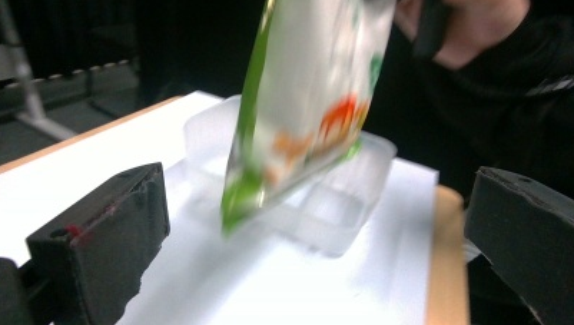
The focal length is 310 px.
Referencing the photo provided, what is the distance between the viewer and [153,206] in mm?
79

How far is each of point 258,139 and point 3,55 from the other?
6.045 ft

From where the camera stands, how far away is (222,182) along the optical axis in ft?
1.134

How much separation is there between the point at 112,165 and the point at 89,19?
89.12 inches

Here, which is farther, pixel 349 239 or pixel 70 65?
pixel 70 65

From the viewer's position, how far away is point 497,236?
76mm

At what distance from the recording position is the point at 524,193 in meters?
0.070

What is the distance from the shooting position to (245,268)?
0.314 m

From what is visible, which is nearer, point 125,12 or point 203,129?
point 203,129

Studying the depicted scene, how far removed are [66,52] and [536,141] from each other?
2570mm

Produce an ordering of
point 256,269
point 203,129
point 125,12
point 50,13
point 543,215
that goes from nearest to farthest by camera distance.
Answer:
point 543,215 → point 256,269 → point 203,129 → point 50,13 → point 125,12

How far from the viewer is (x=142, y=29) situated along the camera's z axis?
1355mm

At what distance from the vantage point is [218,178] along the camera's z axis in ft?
1.138

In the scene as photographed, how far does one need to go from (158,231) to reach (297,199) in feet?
1.098

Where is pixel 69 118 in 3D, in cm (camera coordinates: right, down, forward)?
(-119.6, -24.3, 170.0)

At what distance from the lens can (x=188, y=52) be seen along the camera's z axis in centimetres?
129.2

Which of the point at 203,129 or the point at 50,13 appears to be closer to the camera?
the point at 203,129

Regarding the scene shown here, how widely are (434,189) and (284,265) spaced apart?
0.293 m

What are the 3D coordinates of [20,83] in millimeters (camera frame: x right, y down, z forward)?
(-1263, -373, 1470)

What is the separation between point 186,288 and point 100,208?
0.255 meters

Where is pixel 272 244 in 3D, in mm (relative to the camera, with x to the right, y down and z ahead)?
(-16, 91, 345)

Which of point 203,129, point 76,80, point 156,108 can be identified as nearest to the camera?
point 203,129

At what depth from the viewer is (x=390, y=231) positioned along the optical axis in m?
0.391
